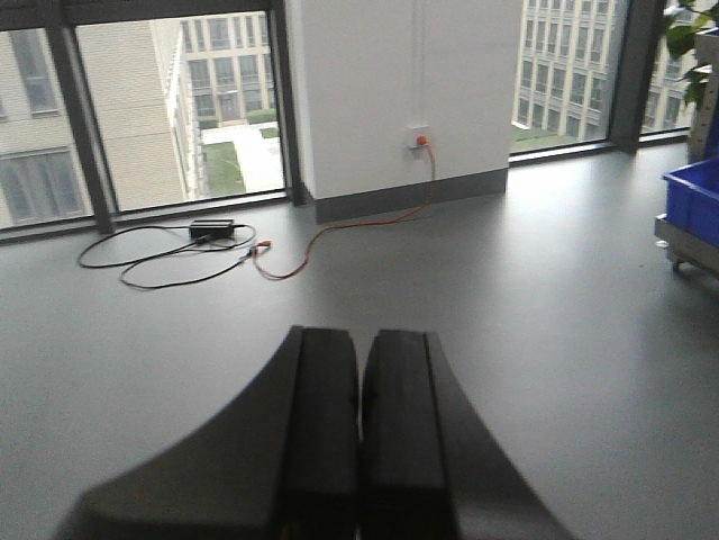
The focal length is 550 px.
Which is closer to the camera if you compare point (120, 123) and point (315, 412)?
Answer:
point (315, 412)
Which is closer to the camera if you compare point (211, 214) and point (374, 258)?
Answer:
point (374, 258)
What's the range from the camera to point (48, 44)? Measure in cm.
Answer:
211
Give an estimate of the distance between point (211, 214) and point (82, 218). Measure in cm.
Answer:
55
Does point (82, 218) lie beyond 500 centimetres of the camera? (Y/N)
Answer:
N
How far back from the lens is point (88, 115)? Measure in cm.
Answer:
225
